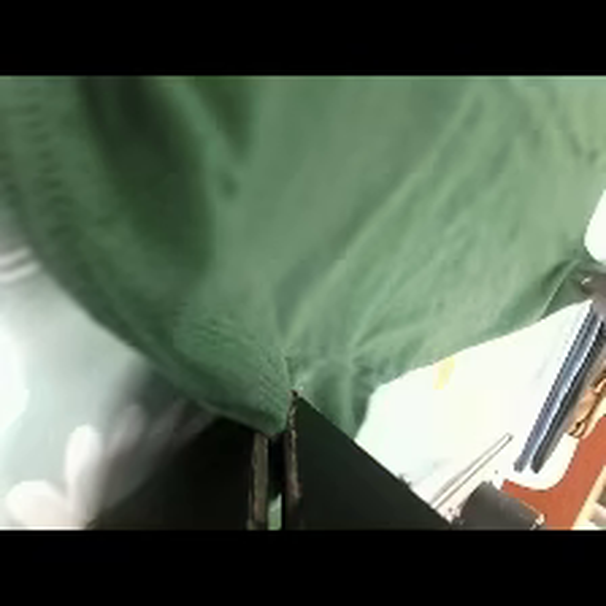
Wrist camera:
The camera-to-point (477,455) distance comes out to 68.5 cm.
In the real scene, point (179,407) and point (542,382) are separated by 66.5 cm, point to point.
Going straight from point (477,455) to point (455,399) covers 19.2 cm.
